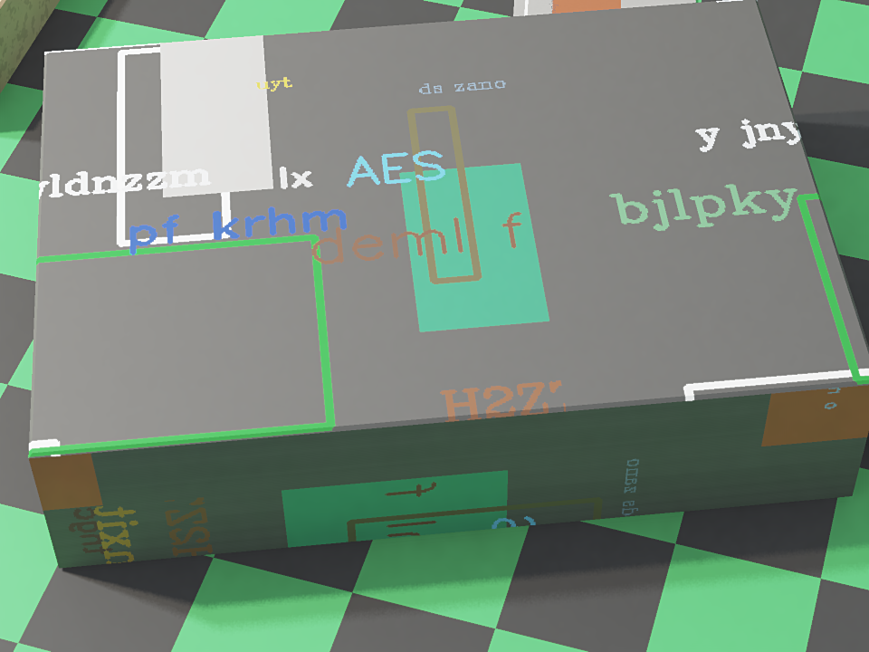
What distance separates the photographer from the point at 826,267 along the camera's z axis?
46.1 cm

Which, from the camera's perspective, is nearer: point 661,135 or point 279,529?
point 279,529

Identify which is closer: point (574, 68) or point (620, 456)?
point (620, 456)

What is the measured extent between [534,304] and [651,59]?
9.0 centimetres

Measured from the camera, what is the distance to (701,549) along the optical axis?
1.520 feet

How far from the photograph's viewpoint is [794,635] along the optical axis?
448 millimetres

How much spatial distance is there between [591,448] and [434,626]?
0.054 m

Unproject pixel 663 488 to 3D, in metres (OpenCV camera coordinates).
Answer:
(0.053, 0.038, 0.461)

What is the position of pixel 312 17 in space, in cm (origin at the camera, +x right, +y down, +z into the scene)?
(-3.6, -9.2, 58.9)

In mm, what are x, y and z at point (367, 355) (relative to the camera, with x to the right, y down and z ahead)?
(-15, 7, 446)

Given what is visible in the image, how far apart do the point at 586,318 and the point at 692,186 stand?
50 mm

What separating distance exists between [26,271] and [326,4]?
0.131 meters

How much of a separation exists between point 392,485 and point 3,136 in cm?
17.9

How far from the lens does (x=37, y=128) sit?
1.834 ft

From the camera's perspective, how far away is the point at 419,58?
51.1 cm

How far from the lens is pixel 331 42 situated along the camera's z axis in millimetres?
515

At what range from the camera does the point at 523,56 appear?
511 millimetres

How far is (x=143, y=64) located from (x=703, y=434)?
0.176 meters

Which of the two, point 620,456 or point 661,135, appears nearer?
point 620,456

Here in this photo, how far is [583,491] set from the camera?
45.9 cm

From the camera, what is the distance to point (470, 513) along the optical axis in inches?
18.15
